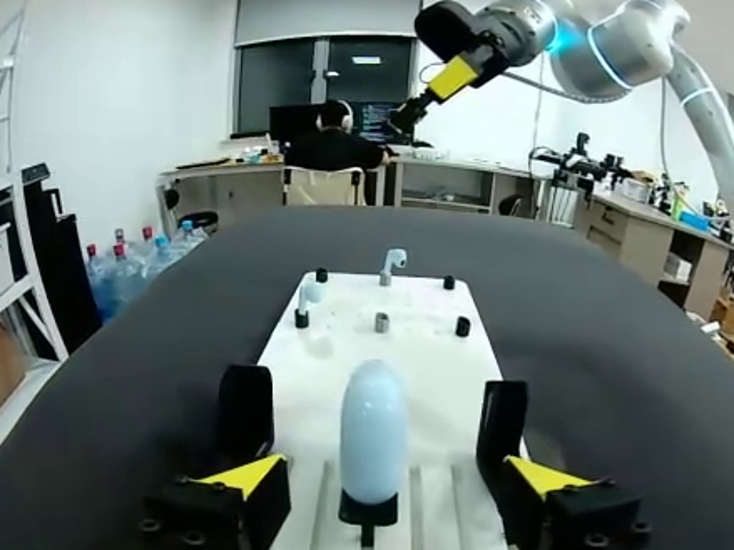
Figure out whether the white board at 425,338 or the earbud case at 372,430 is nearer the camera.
earbud case

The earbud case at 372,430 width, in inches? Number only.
0.9

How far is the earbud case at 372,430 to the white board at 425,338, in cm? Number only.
15.0

